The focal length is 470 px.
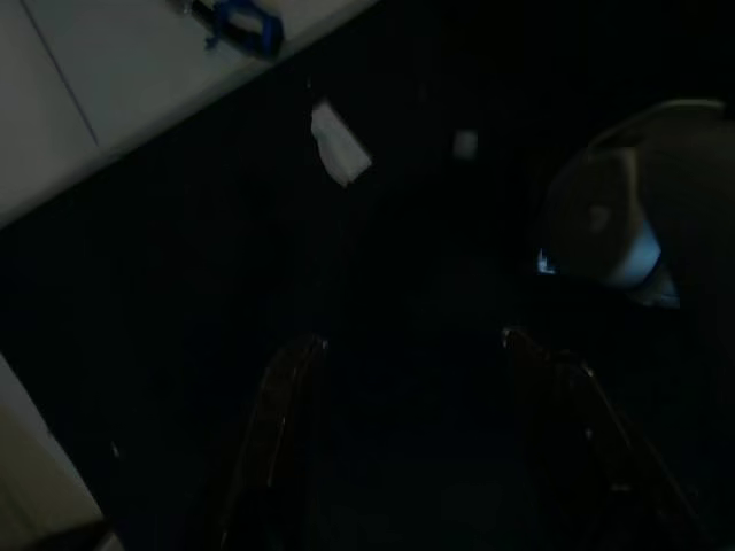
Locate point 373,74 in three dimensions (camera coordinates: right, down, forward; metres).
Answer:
(0.003, -0.204, 0.478)

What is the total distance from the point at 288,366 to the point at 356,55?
457 millimetres

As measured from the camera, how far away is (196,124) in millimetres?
508

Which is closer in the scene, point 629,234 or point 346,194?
point 629,234

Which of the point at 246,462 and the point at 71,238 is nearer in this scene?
the point at 246,462

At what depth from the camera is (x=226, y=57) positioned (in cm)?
49.4

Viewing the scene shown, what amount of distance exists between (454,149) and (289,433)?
1.444ft

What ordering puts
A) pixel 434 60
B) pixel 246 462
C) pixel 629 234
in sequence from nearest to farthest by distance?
pixel 246 462
pixel 629 234
pixel 434 60

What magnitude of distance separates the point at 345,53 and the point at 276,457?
0.481m

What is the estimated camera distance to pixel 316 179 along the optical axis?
49.6 cm

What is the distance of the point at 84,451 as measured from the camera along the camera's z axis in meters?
0.607

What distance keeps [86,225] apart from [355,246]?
323mm

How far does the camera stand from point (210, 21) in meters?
0.483

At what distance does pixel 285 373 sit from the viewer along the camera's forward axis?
0.086m

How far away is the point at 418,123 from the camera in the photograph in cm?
47.8

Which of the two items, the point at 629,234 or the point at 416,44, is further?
the point at 416,44

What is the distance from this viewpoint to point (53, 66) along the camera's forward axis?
1.731 ft

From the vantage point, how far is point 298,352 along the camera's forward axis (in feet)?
0.304

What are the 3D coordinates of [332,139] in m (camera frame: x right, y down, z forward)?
(-0.040, -0.140, 0.489)

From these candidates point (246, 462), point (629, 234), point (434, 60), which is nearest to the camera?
point (246, 462)

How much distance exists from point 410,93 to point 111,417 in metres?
0.530

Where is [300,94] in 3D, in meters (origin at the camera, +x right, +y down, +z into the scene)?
(-0.074, -0.187, 0.488)

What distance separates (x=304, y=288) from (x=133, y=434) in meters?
0.305
